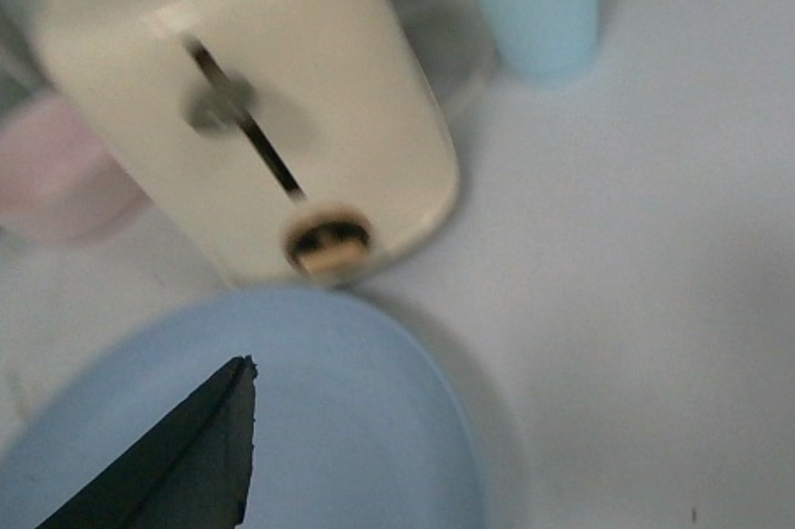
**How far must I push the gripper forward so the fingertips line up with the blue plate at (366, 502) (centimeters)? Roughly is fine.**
11

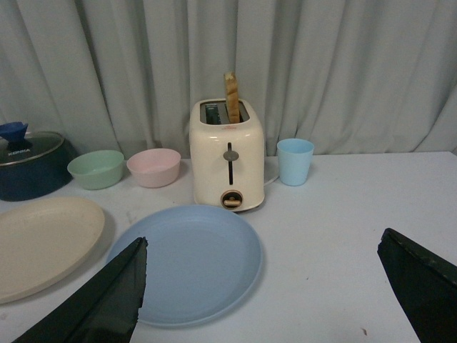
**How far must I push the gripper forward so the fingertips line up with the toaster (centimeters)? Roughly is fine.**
34

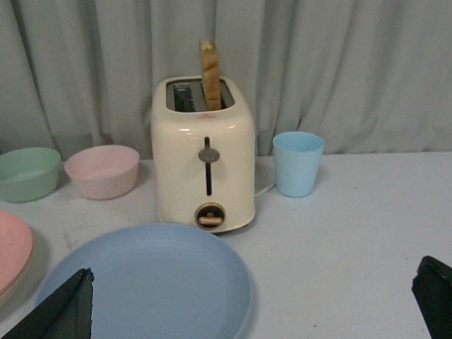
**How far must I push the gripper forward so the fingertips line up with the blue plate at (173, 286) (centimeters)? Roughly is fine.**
25

